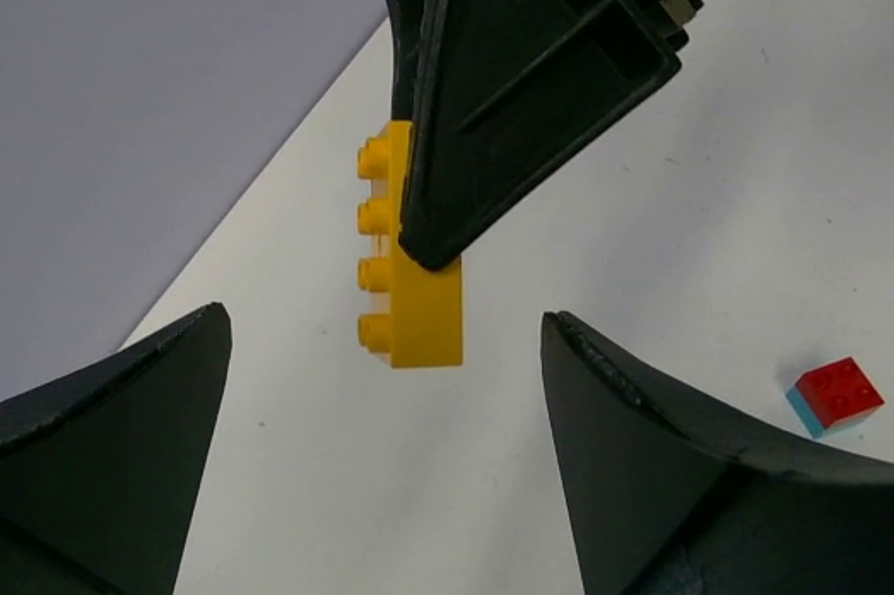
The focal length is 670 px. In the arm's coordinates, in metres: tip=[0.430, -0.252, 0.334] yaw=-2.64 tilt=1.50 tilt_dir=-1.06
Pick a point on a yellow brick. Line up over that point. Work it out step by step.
Yellow brick: at (421, 298)
Where the gripper would land: (403, 367)
Gap right in the picture ~ 0.006 m
Gap up in the picture ~ 0.015 m
Picture right, in the arm's axes = (cos(yaw), sin(yaw)) = (cos(-2.64), sin(-2.64)) = (-0.877, -0.481)
Picture up, in the arm's axes = (-sin(yaw), cos(yaw)) = (0.481, -0.877)
Move = gap right * picture right + gap up * picture up = 0.006 * (-0.877, -0.481) + 0.015 * (0.481, -0.877) = (0.002, -0.016) m
Goal = tip + move = (0.430, -0.252) + (0.002, -0.016) = (0.432, -0.268) m
Length of the move = sqrt(0.002**2 + (-0.016)**2) = 0.016 m
Lined up before the move (within 0.02 m)? 0.016 < 0.02, so yes
